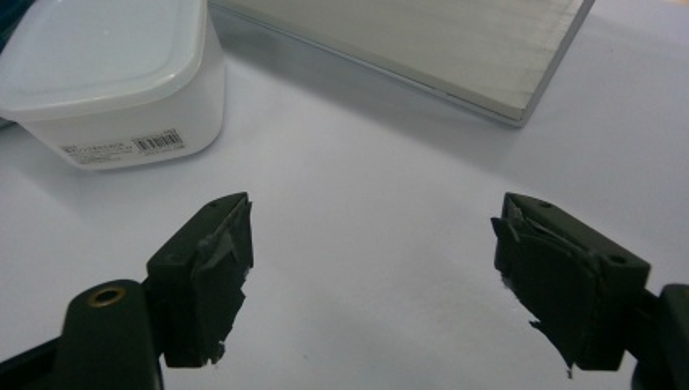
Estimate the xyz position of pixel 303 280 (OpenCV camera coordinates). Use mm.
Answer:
(-22, 46, 189)

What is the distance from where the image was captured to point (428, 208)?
0.680 feet

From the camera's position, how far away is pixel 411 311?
0.582 feet

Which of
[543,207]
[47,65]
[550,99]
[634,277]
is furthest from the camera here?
[550,99]

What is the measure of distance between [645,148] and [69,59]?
0.349 meters

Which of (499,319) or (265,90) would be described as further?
(265,90)

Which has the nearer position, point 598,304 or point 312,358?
point 598,304

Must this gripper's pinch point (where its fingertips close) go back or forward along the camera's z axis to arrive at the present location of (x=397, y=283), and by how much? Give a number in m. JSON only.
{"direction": "forward", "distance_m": 0.073}

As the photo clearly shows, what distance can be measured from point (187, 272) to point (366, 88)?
0.222 metres

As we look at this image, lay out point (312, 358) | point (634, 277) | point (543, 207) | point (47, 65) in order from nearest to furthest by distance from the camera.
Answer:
point (634, 277), point (543, 207), point (312, 358), point (47, 65)

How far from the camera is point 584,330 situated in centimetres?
6.9

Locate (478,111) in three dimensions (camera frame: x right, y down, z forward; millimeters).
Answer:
(92, -57, 241)

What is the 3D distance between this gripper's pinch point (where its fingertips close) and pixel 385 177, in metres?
0.110

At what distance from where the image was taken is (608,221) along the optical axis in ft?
0.645

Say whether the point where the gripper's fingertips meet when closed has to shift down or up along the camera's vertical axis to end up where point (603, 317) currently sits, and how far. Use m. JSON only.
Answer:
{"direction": "down", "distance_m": 0.017}

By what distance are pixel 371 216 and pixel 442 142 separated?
7.3 cm

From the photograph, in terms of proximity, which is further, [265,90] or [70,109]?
[265,90]

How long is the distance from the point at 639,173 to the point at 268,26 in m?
0.291

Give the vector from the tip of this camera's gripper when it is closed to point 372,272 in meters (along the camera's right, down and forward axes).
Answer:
(0.007, 0.035, 0.077)

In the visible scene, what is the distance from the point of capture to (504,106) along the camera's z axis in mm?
228

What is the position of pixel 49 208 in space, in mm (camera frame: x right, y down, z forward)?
(-185, 9, 220)

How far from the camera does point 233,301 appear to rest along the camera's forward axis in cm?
8.3

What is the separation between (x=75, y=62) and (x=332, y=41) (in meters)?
0.167

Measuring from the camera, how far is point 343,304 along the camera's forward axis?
0.593 feet

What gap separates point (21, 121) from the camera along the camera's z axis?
18.4cm

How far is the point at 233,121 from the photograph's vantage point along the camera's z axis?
252 mm

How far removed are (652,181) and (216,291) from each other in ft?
0.823
